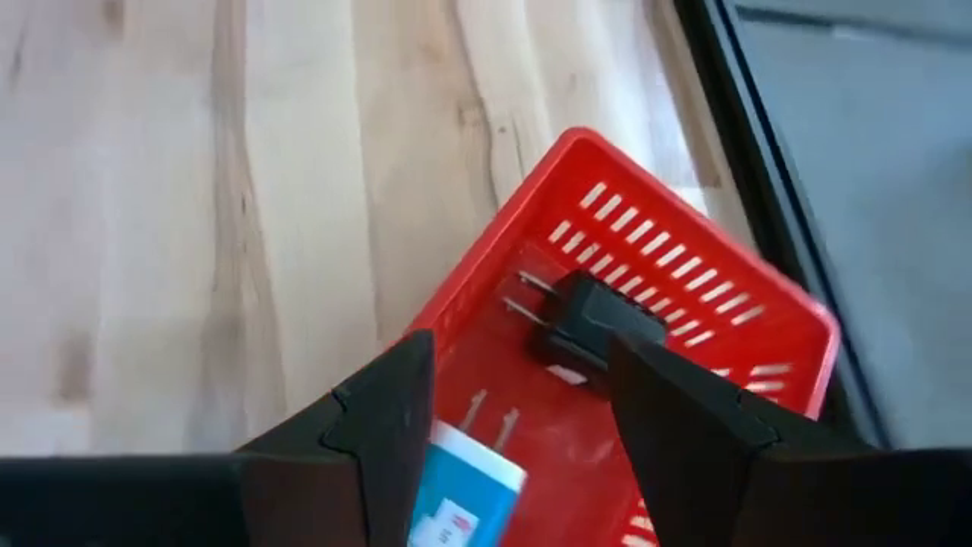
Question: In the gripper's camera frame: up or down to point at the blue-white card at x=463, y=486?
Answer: Down, in the image.

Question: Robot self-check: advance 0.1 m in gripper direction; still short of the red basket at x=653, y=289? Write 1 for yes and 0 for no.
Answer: 0

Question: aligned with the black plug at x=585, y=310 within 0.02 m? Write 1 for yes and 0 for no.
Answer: 0

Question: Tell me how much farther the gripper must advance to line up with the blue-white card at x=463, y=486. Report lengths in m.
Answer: The blue-white card at x=463, y=486 is 0.016 m ahead.

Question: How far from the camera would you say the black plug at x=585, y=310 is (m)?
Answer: About 0.184 m from the camera.

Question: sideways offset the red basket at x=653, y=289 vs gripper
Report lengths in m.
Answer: I'd say 0.055 m right.

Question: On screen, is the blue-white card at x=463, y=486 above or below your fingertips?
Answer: In the picture, the blue-white card at x=463, y=486 is below the fingertips.

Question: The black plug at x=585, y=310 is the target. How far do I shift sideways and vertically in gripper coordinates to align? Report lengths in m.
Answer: It's 0.027 m right and 0.022 m down in the gripper's frame.

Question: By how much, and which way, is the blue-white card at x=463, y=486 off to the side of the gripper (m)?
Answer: Roughly 0.016 m left.

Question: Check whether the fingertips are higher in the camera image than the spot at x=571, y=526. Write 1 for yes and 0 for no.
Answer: 1.

